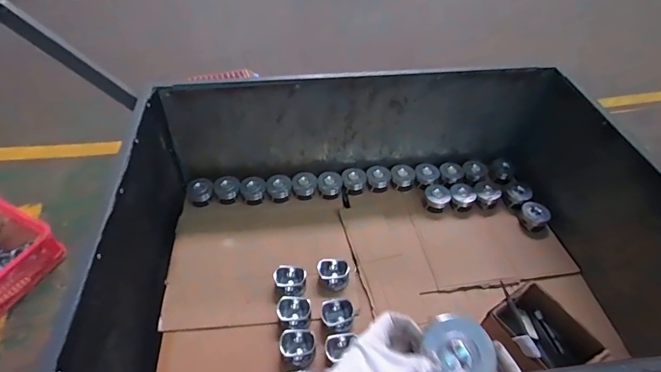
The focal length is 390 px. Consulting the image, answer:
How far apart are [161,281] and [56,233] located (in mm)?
801

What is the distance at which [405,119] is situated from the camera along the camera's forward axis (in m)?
1.107

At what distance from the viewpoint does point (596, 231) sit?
92.6 cm

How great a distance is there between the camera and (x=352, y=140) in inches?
44.97

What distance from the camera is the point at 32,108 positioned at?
177.4cm

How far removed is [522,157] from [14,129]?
2.093 metres

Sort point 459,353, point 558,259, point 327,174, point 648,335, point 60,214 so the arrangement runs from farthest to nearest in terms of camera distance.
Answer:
point 60,214 → point 327,174 → point 558,259 → point 648,335 → point 459,353

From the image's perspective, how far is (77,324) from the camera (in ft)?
1.860

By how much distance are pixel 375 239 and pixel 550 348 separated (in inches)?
18.08

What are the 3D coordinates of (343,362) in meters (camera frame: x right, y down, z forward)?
(0.012, 0.163, 0.362)

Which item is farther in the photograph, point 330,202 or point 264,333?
point 330,202

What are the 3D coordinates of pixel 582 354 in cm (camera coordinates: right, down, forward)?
(51.1, 34.1, 79.3)

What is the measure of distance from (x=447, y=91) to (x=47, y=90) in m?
1.755

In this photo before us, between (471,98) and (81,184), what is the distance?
4.771ft

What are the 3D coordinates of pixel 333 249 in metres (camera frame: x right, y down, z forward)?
(0.008, 0.167, 1.025)

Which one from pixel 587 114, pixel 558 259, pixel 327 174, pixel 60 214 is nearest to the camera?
pixel 587 114

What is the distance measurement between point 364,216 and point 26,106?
5.488 feet

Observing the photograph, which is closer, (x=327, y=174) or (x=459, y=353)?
(x=459, y=353)

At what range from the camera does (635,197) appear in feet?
2.641

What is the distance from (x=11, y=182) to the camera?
1.552 metres

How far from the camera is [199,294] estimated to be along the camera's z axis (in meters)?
0.924

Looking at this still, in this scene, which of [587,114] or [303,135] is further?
[303,135]

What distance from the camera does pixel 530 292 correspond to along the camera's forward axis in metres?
0.870
